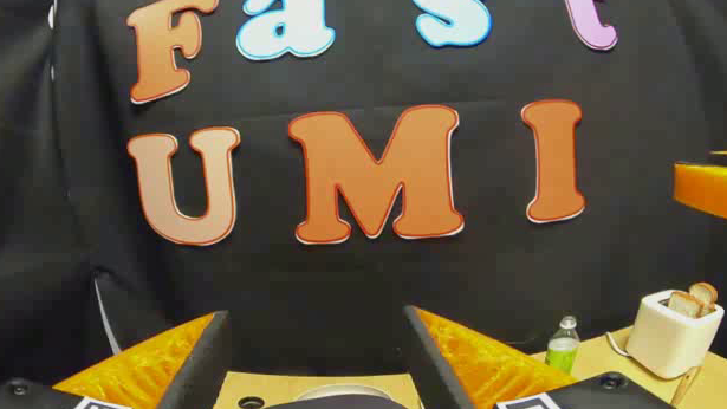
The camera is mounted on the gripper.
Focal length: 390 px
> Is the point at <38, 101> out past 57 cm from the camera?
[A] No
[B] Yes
[B]
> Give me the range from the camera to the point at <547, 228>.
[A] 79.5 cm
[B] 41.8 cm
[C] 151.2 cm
[A]
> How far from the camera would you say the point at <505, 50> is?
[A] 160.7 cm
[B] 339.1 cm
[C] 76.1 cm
[C]
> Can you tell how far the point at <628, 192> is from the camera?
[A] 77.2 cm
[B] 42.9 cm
[A]
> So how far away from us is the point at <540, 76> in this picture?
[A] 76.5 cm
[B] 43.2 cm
[A]
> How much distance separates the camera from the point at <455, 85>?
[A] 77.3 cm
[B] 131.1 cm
[A]
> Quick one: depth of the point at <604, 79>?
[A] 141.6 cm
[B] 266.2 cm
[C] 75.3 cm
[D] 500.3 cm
[C]
